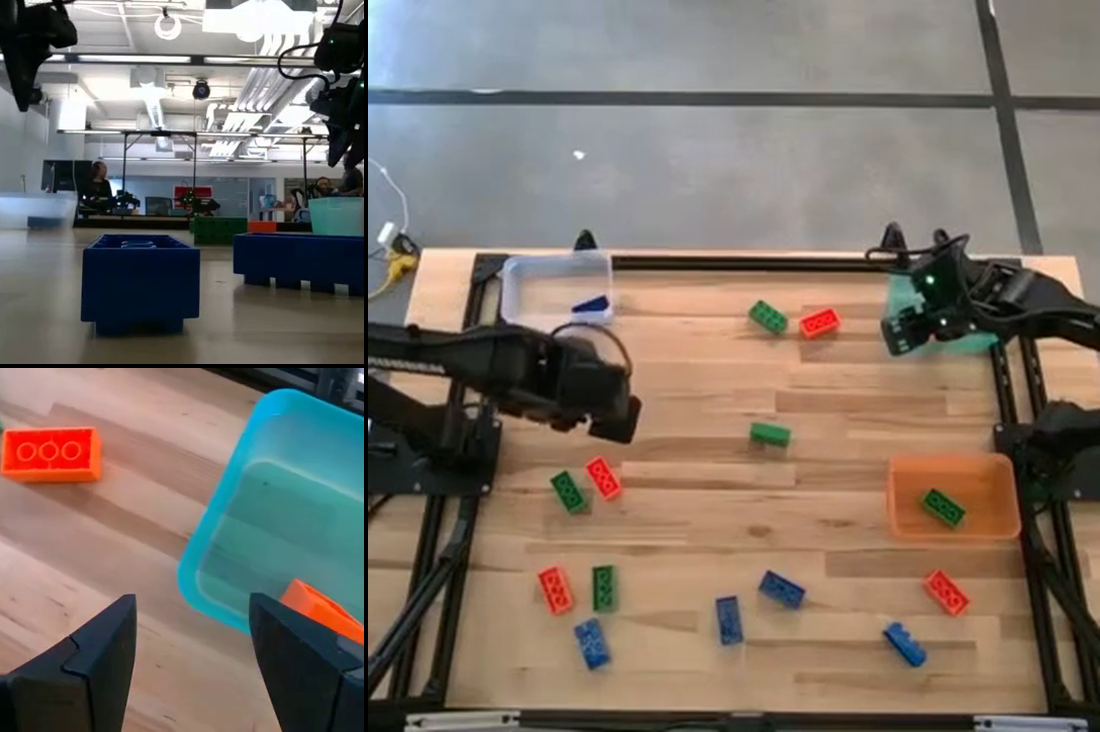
The fingertips would draw level with the teal bin at (242, 529) after a forward move of 12.8 centimetres.
Taken left-right from the claw, the teal bin at (242, 529) is located 4.3 centimetres right.
